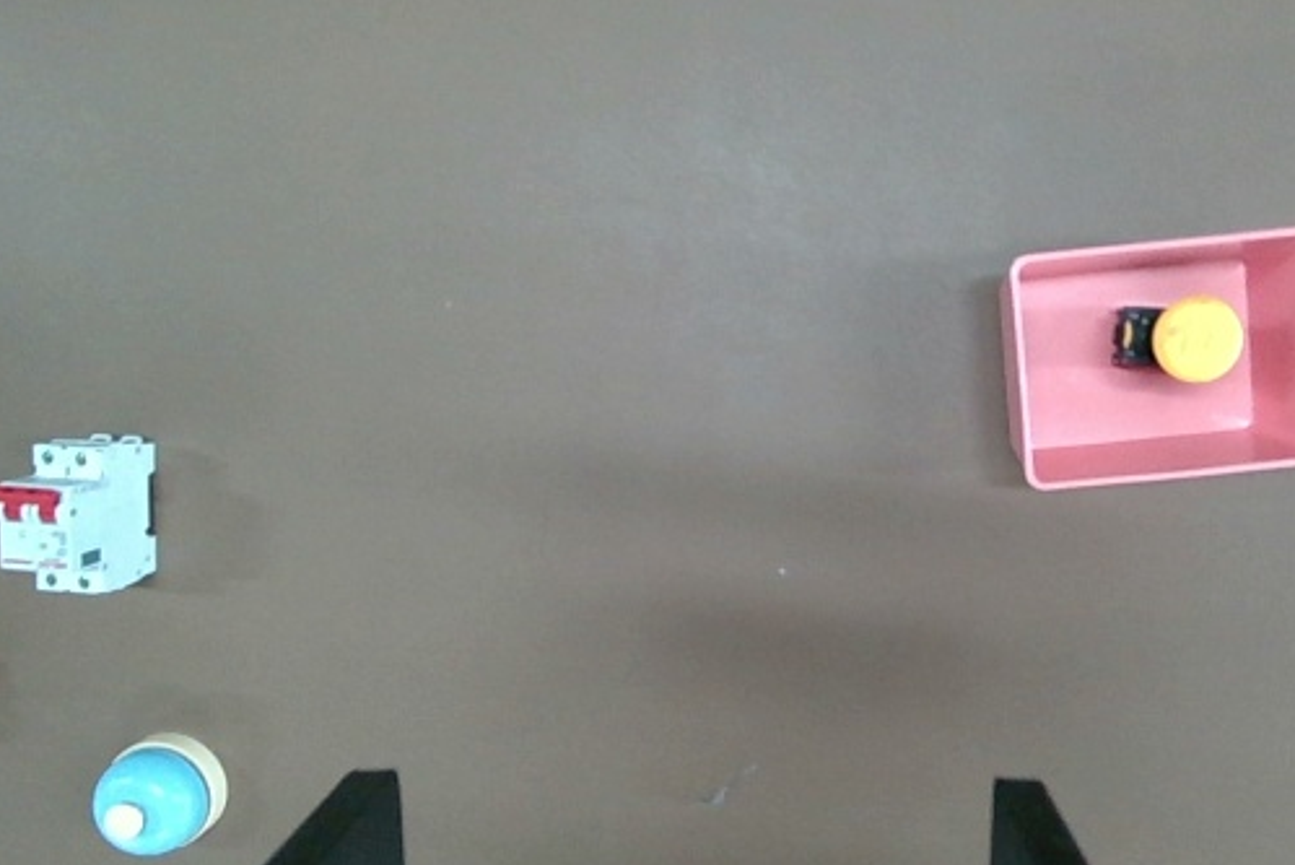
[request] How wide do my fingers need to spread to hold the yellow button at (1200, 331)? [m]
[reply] Around 0.039 meters
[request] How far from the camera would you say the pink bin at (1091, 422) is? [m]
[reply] Around 0.532 meters
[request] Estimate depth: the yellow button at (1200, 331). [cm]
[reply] Around 44.7 centimeters
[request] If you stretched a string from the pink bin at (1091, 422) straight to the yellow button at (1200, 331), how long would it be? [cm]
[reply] Around 9.6 centimeters
